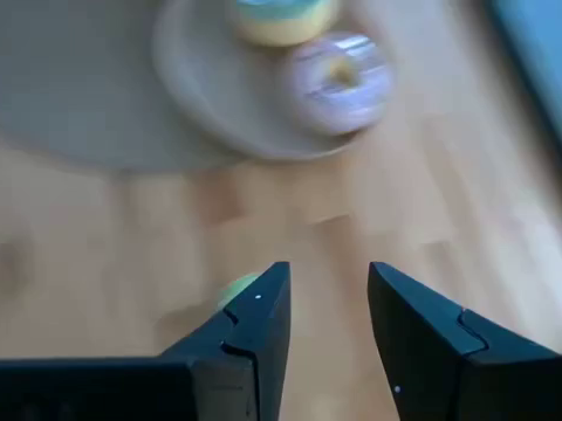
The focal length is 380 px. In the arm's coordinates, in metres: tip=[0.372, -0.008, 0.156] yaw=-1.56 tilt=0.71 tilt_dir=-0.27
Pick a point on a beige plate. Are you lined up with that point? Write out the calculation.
Beige plate: at (218, 71)
Going straight down, the gripper lands at: (256, 312)
Error right in the image ≈ -0.039 m
Error up in the image ≈ 0.185 m
Image right, in the arm's axes = (cos(yaw), sin(yaw)) = (cos(-1.56), sin(-1.56)) = (0.011, -1.000)
Image up, in the arm's axes = (-sin(yaw), cos(yaw)) = (1.000, 0.011)
Move = error right · image right + error up · image up = -0.039 · (0.011, -1.000) + 0.185 · (1.000, 0.011) = (0.185, 0.041) m
Goal = tip + move = (0.372, -0.008) + (0.185, 0.041) = (0.557, 0.033) m
Distance to move = √(0.185² + 0.041²) = 0.189 m
Lined up (within 0.02 m)? 0.189 ≥ 0.02, so no
